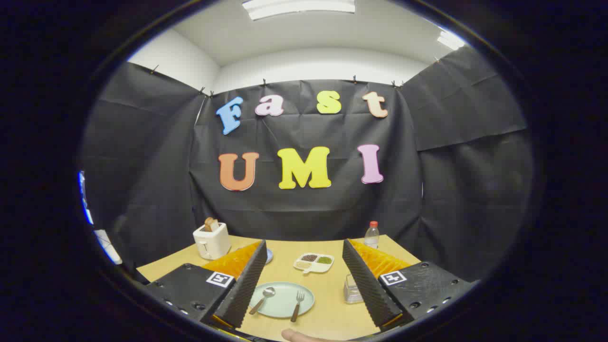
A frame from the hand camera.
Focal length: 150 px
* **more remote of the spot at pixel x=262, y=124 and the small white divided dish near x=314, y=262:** the spot at pixel x=262, y=124
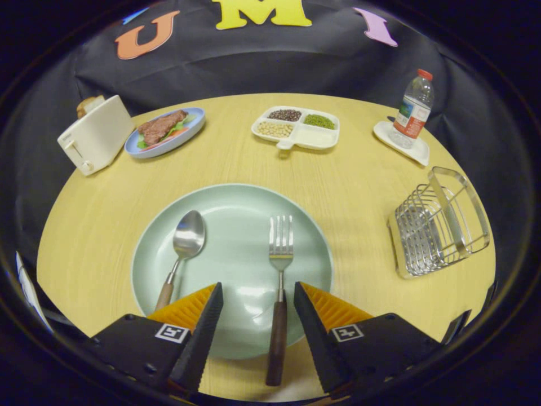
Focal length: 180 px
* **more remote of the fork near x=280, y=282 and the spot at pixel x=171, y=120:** the spot at pixel x=171, y=120
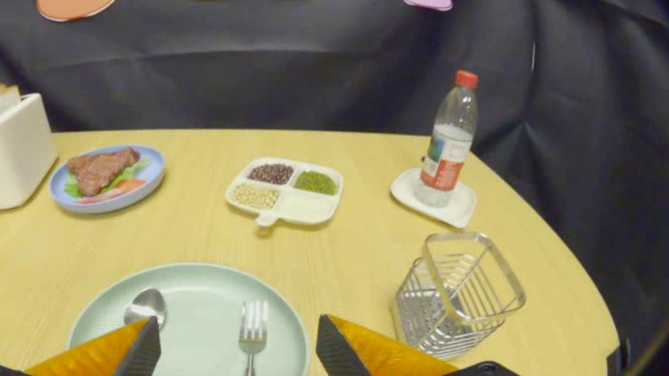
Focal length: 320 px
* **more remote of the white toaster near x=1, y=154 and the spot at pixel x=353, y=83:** the spot at pixel x=353, y=83
